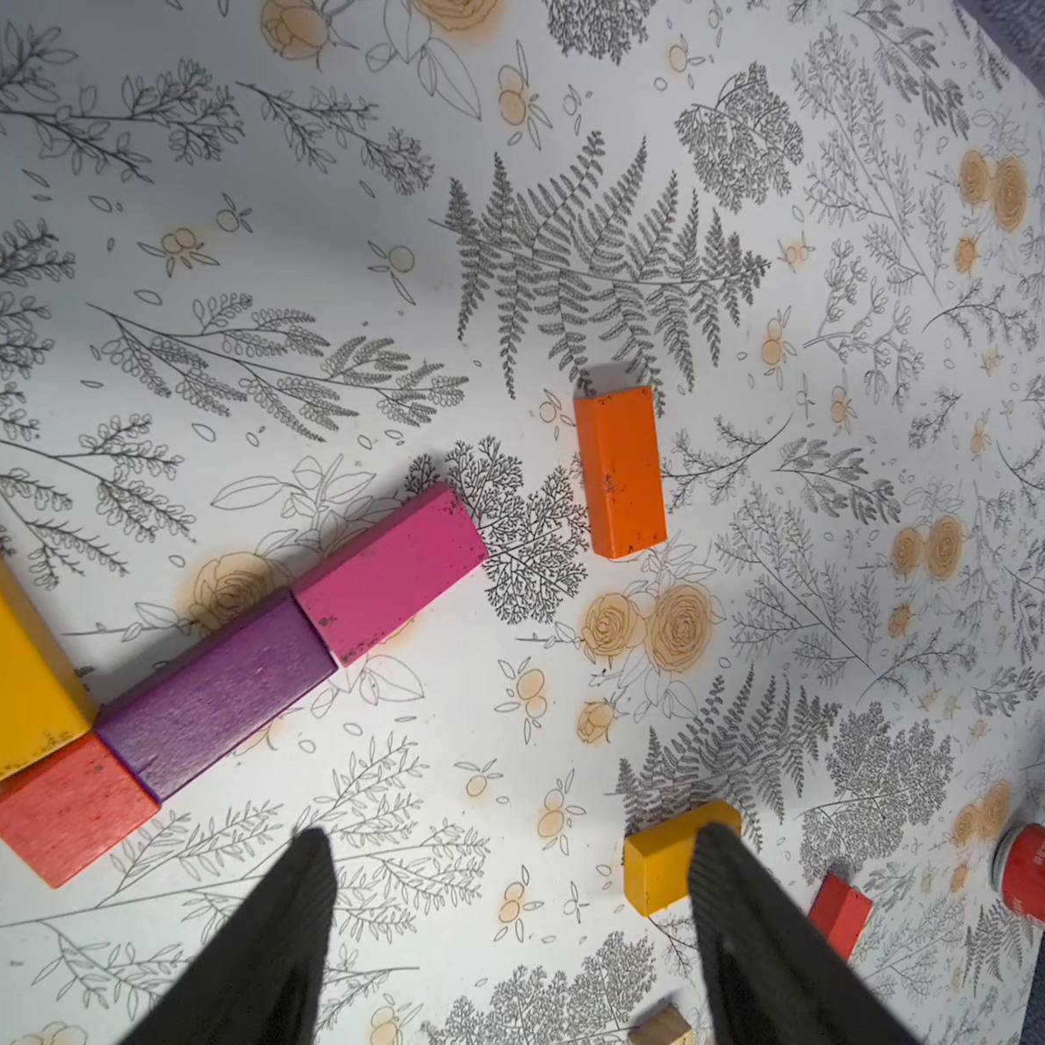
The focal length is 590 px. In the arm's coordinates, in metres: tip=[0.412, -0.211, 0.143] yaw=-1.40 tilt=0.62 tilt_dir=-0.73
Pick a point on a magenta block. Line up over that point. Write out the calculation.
Magenta block: pixel (378, 582)
Going straight down, the gripper lands at: (342, 658)
Gap right in the picture ≈ 0.012 m
Gap up in the picture ≈ 0.021 m
Picture right, in the arm's axes = (cos(yaw), sin(yaw)) = (cos(-1.40), sin(-1.40)) = (0.170, -0.985)
Picture up, in the arm's axes = (-sin(yaw), cos(yaw)) = (0.985, 0.170)
Move = gap right * picture right + gap up * picture up = 0.012 * (0.170, -0.985) + 0.021 * (0.985, 0.170) = (0.023, -0.008) m
Target = tip + move = (0.412, -0.211) + (0.023, -0.008) = (0.435, -0.219) m
Length of the move = sqrt(0.023^2 + (-0.008)^2) = 0.024 m
Lined up to begin with (within 0.02 m)? 0.024 >= 0.02, so no
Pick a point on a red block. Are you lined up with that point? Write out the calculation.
Red block: pixel (64, 811)
Going straight down, the gripper lands at: (342, 658)
Gap right in the picture ≈ -0.074 m
Gap up in the picture ≈ -0.029 m
Picture right, in the arm's axes = (cos(yaw), sin(yaw)) = (cos(-1.40), sin(-1.40)) = (0.170, -0.985)
Picture up, in the arm's axes = (-sin(yaw), cos(yaw)) = (0.985, 0.170)
Move = gap right * picture right + gap up * picture up = -0.074 * (0.170, -0.985) + (-0.029) * (0.985, 0.170) = (-0.041, 0.068) m
Target = tip + move = (0.412, -0.211) + (-0.041, 0.068) = (0.371, -0.143) m
Length of the move = sqrt((-0.041)^2 + 0.068^2) = 0.079 m
Lined up (within 0.02 m)? 0.079 >= 0.02, so no
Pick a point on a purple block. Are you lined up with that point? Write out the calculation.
Purple block: pixel (250, 669)
Going straight down, the gripper lands at: (342, 658)
Gap right in the picture ≈ -0.027 m
Gap up in the picture ≈ 0.001 m
Picture right, in the arm's axes = (cos(yaw), sin(yaw)) = (cos(-1.40), sin(-1.40)) = (0.170, -0.985)
Picture up, in the arm's axes = (-sin(yaw), cos(yaw)) = (0.985, 0.170)
Move = gap right * picture right + gap up * picture up = -0.027 * (0.170, -0.985) + 0.001 * (0.985, 0.170) = (-0.004, 0.027) m
Target = tip + move = (0.412, -0.211) + (-0.004, 0.027) = (0.408, -0.184) m
Length of the move = sqrt((-0.004)^2 + 0.027^2) = 0.027 m
Lined up (within 0.02 m)? 0.027 >= 0.02, so no
